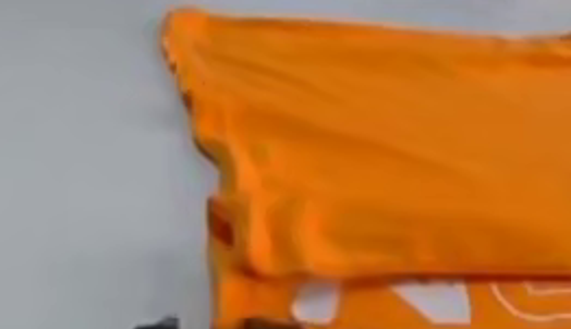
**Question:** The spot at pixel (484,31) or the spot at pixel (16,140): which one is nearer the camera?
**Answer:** the spot at pixel (16,140)

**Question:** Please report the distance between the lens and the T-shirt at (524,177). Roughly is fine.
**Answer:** 0.36 meters

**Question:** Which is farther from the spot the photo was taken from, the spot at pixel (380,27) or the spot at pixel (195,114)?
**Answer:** the spot at pixel (380,27)

